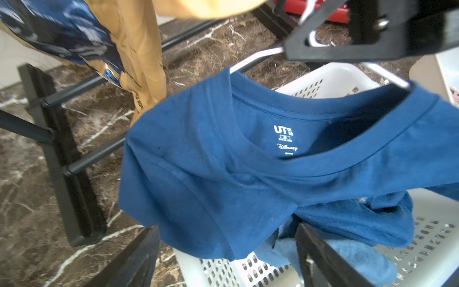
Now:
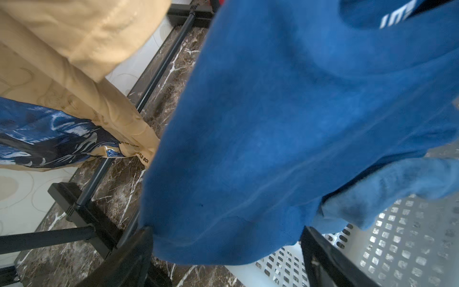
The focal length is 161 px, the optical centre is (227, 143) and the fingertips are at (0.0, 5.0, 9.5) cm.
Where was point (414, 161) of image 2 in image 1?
[366, 248]
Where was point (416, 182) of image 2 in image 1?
[361, 265]
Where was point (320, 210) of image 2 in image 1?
[272, 242]
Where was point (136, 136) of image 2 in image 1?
[150, 81]
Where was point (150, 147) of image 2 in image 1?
[155, 98]
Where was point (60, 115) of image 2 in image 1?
[83, 7]
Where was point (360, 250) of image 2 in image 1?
[289, 285]
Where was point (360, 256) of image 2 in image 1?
out of view
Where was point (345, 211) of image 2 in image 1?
[293, 254]
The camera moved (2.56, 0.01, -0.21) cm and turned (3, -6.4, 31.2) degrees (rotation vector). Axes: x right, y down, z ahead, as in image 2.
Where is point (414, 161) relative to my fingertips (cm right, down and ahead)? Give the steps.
In image 1: (366, 248)
Lens distortion: small, but non-square pixels can throw off triangulation
Depth by eye ≈ 12.4 cm
Right of the camera = (x - centre x) × depth / focal length = (414 - 227) × 12.4 / 161 = 14.4 cm
Down from the camera = (y - centre y) × depth / focal length = (161 - 143) × 12.4 / 161 = 1.4 cm
From the fingertips = (right, down, depth) - fingertips = (14.4, 1.4, 12.4) - (0.0, 5.0, 9.5) = (14.4, -3.6, 2.9) cm
Between the fingers? no
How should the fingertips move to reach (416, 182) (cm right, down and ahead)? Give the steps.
In image 1: (361, 265)
Lens distortion: small, but non-square pixels can throw off triangulation
Depth by eye ≈ 12.3 cm
Right of the camera ≈ 14.5 cm
Down from the camera ≈ 2.8 cm
From the fingertips = (right, down, depth) - fingertips = (14.5, 2.8, 12.3) - (0.0, 5.0, 9.5) = (14.5, -2.2, 2.8) cm
Between the fingers? no
